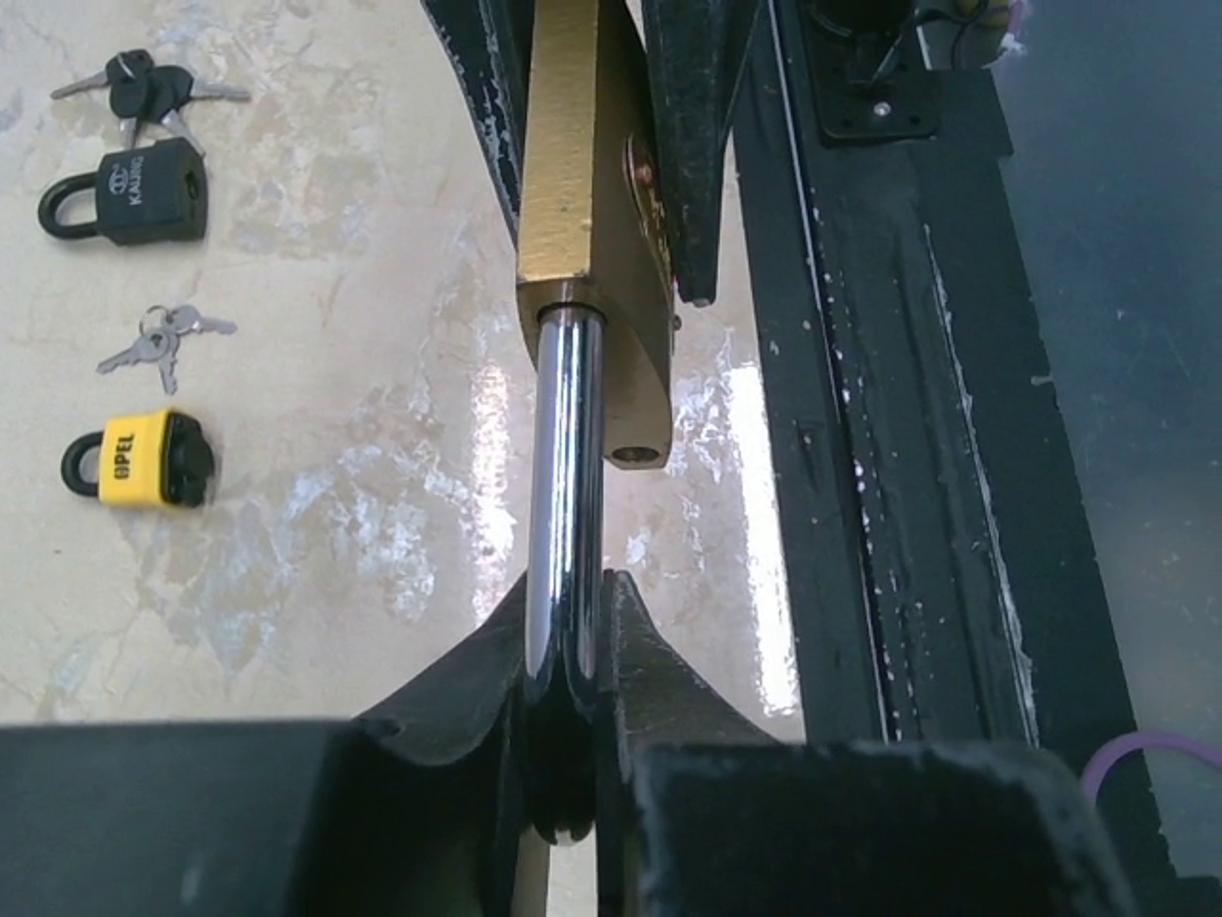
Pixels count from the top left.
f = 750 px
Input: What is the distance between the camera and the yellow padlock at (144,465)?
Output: Estimated at 349 mm.
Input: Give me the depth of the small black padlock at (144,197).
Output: 399 mm.
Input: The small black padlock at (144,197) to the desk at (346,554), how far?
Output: Looks like 229 mm.
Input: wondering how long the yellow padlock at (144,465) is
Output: Estimated 74 mm.
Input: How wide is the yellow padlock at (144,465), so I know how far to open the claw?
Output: Around 44 mm across.
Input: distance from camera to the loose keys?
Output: 399 mm, roughly.
